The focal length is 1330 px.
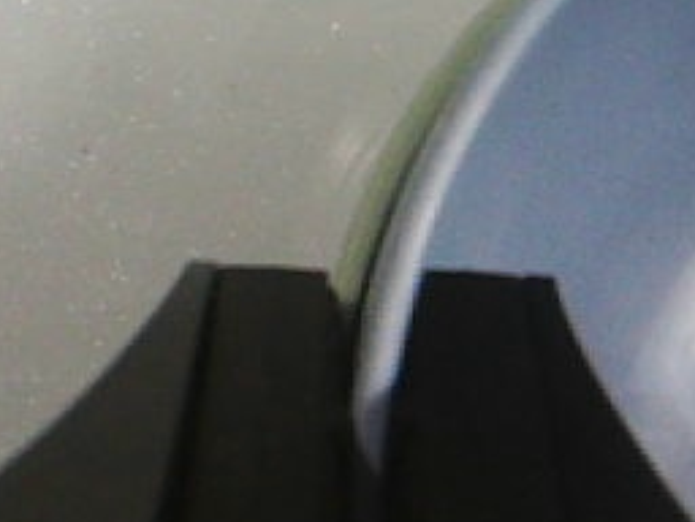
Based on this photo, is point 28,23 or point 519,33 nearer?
point 519,33

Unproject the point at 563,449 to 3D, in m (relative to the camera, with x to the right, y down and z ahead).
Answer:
(0.015, 0.013, 0.093)

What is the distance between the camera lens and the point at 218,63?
185mm

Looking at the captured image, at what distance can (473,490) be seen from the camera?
8.8 centimetres

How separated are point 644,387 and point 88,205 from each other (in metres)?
0.08

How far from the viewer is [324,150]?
0.19 metres

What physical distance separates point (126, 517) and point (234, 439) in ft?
0.05

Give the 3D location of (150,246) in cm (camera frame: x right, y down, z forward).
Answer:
(-2.7, -0.2, 18.6)

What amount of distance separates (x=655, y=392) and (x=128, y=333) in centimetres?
7.1

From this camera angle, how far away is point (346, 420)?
100 mm

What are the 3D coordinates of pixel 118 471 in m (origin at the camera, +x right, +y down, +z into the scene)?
(-0.014, 0.013, 0.085)

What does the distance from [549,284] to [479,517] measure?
3.4 centimetres

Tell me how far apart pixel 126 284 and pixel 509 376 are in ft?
0.31

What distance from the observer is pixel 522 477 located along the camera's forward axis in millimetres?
90

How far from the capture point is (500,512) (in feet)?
0.28

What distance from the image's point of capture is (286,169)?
0.612ft

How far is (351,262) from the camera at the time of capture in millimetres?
127

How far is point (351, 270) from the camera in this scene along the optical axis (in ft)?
0.41

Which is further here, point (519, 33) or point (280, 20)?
point (280, 20)
